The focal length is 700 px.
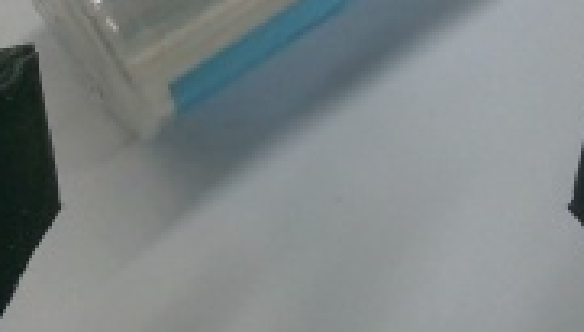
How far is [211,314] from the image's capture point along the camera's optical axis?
0.16 metres

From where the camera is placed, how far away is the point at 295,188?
0.17m

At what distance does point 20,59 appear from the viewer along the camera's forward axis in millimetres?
97

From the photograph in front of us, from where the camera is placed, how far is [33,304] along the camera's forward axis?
0.15 meters

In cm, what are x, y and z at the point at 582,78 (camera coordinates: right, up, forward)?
(7.7, 2.3, 18.6)

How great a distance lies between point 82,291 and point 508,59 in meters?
0.12

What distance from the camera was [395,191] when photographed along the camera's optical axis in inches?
6.71

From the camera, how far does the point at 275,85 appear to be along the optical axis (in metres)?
0.18

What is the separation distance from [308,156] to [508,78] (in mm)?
58

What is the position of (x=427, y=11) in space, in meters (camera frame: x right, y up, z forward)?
(0.036, 0.042, 0.189)

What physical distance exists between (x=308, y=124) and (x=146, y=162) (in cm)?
4.1

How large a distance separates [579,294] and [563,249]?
1.1 cm

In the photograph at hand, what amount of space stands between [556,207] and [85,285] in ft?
0.37

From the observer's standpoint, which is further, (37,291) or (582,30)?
(582,30)

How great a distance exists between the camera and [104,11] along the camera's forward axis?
0.420ft

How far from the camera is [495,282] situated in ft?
0.54

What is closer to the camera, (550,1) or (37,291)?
(37,291)

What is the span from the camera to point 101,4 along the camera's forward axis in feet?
0.42

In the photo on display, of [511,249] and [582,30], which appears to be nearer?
[511,249]

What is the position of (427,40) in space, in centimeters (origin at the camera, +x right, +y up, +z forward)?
(3.6, 3.3, 18.6)

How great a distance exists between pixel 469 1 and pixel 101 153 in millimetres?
106
